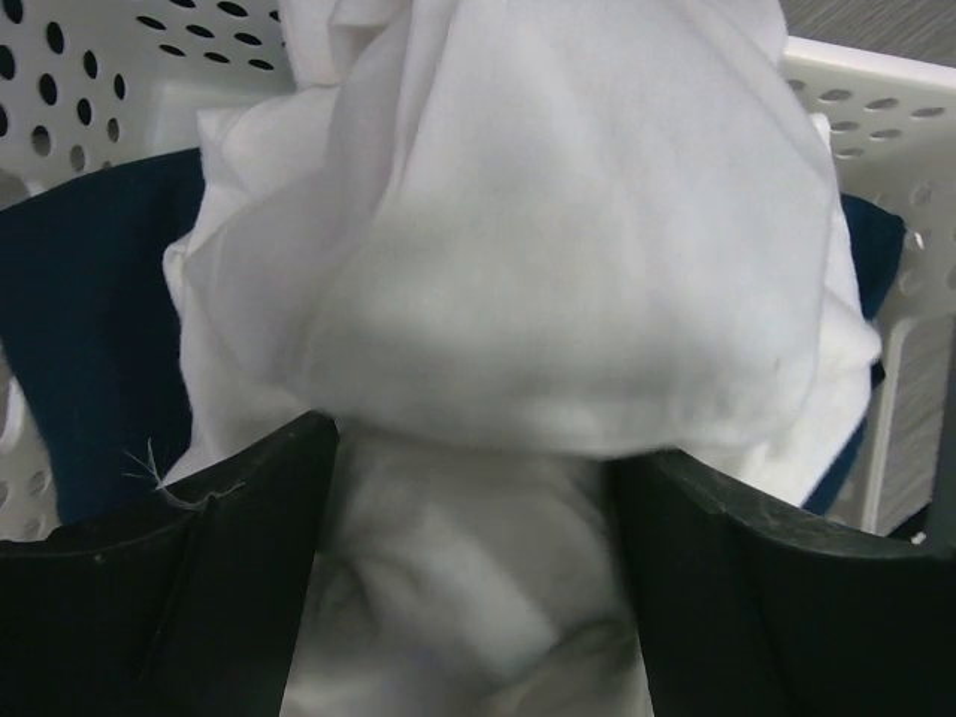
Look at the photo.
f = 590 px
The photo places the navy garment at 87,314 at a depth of 15.7 cm.
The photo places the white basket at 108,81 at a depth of 18.9 cm.
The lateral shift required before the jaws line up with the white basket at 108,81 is 11.9 cm to the left.
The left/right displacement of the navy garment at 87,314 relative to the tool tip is 10.4 cm to the left.
